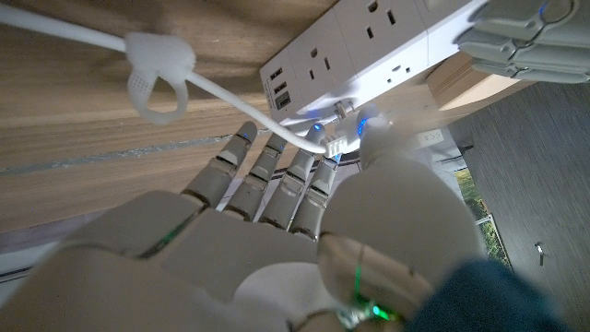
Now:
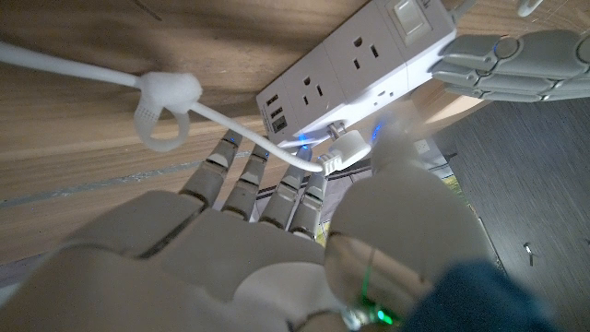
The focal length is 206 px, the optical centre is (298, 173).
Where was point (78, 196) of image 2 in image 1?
[80, 169]
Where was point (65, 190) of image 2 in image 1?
[66, 162]
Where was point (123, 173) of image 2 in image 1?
[121, 148]
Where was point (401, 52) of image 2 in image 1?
moved
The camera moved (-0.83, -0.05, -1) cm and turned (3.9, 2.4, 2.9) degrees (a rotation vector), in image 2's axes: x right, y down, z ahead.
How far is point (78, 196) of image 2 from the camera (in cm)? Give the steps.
Same point in image 1: (80, 169)
Lens distortion: small
Without the rotation = (80, 169) rotated by (-3.9, -2.4, -2.9) degrees = (61, 195)
Disparity in x = 61 - 78 = -17 px
Pixels from centre = 61 - 298 = -237 px
Depth = (focal length * move right - pixels from centre * move ahead) / disparity = (206 * (-0.83) - (-237) * (-1)) / (-17) = (-170.98 - 237) / (-17) = -407.98 / (-17) = 24.0 cm
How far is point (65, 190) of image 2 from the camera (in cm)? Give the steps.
Same point in image 1: (66, 162)
Lens distortion: small
Without the rotation = (66, 162) rotated by (-3.9, -2.4, -2.9) degrees = (45, 188)
Disparity in x = 45 - 65 = -20 px
Pixels from centre = 45 - 298 = -253 px
Depth = (focal length * move right - pixels from centre * move ahead) / disparity = (206 * (-0.83) - (-253) * (-1)) / (-20) = (-170.98 - 253) / (-20) = -423.98 / (-20) = 21.2 cm
